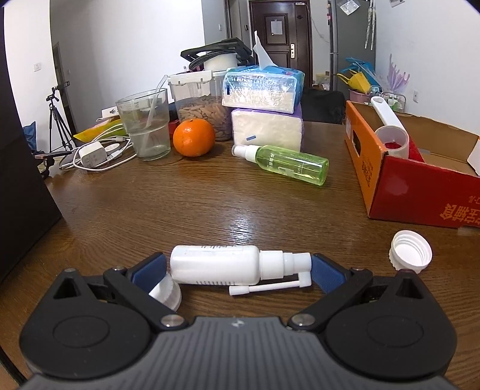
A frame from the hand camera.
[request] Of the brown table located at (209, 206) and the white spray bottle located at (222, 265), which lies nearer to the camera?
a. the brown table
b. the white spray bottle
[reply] b
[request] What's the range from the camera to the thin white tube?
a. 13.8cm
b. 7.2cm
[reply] a
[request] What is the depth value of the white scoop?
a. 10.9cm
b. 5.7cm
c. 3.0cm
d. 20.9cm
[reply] d
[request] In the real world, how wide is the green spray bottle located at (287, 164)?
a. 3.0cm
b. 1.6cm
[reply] a
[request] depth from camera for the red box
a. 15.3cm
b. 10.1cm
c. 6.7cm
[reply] a
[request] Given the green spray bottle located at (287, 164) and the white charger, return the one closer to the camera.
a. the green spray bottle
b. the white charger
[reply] a
